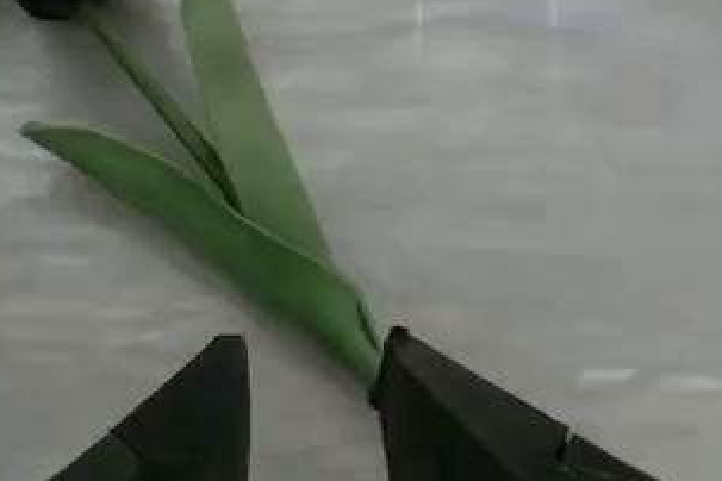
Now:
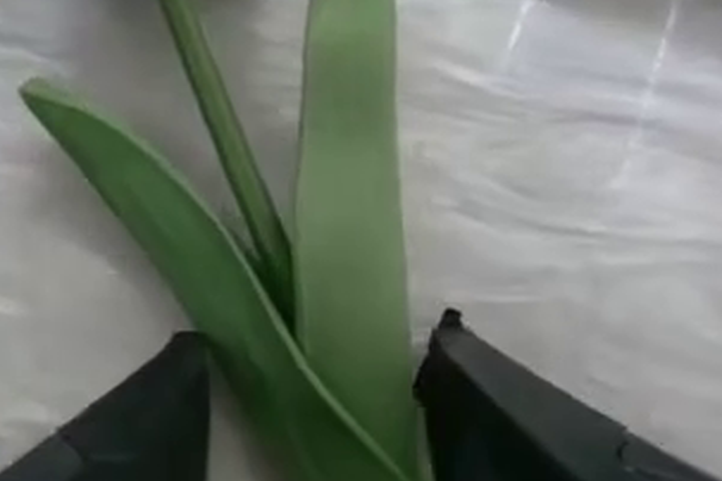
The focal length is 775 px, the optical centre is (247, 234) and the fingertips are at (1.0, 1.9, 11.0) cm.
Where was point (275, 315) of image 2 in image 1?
[229, 208]
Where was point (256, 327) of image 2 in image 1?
[224, 222]
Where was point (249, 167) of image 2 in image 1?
[194, 124]
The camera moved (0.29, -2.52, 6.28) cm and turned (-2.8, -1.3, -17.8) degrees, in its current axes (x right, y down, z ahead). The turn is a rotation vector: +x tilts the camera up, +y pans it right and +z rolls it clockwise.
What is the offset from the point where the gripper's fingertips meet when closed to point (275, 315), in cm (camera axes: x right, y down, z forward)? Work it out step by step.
Match in image 1: (229, 208)
Lens distortion: small
Corrected for the turn = (229, 208) rotated by (2.8, 1.3, 17.8) degrees = (261, 169)
Parallax in y = 169 - 315 = -146 px
Pixels from centre = 169 - 234 = -65 px
Depth = (focal length * move down - pixels from centre * move ahead) / parallax = (775 * (-2.52) - (-65) * 6.28) / (-146) = (-1953 - (-408.2)) / (-146) = -1544.8 / (-146) = 10.6 cm
Right of the camera = (x - centre x) * depth / focal length = (275 - 247) * 10.6 / 775 = 0.4 cm
Down from the camera = (y - centre y) * depth / focal length = (315 - 234) * 10.6 / 775 = 1.1 cm
Offset = (right, down, depth) - fingertips = (0.4, 1.1, 10.6) - (1.0, 1.9, 11.0) = (-0.6, -0.8, -0.4) cm
Would the fingertips close on that exact spot? yes
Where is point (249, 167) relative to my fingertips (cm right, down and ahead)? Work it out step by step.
Match in image 1: (194, 124)
Lens distortion: small
Corrected for the turn = (194, 124) rotated by (2.8, 1.3, 17.8) degrees = (253, 77)
Parallax in y = 77 - 167 = -90 px
Pixels from centre = 77 - 234 = -157 px
Depth = (focal length * move down - pixels from centre * move ahead) / parallax = (775 * (-2.52) - (-157) * 6.28) / (-90) = (-1953 - (-985.96)) / (-90) = -967.04 / (-90) = 10.7 cm
Right of the camera = (x - centre x) * depth / focal length = (249 - 247) * 10.7 / 775 = 0.0 cm
Down from the camera = (y - centre y) * depth / focal length = (167 - 234) * 10.7 / 775 = -0.9 cm
Offset = (right, down, depth) - fingertips = (0.0, -0.9, 10.7) - (1.0, 1.9, 11.0) = (-1.0, -2.8, -0.3) cm
Would the fingertips close on that exact spot? no
